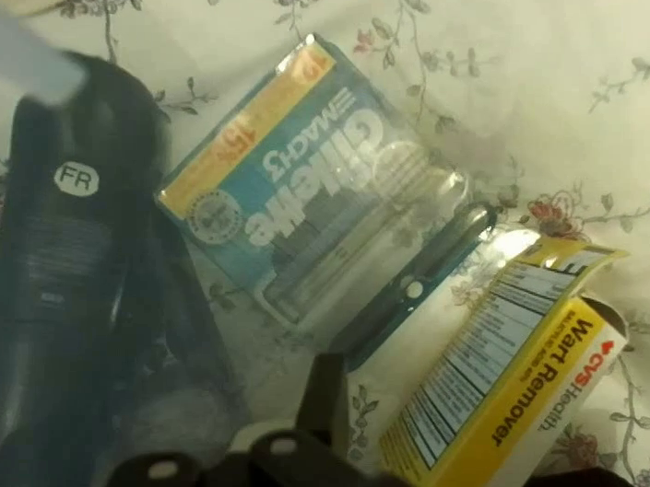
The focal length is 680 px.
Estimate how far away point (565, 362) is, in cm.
21.7
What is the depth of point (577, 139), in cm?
28.8
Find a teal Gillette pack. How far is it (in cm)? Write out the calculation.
Position in the image: (313, 196)
Endpoints: (231, 111), (419, 298)
Apparent size = √((419 - 231)² + (298 - 111)²) = 265 px
Physical size ≈ 11.0 cm
Depth = focal length · physical size / apparent size = 680 · 11.0 / 265 = 28.2 cm
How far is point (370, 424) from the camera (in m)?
0.301
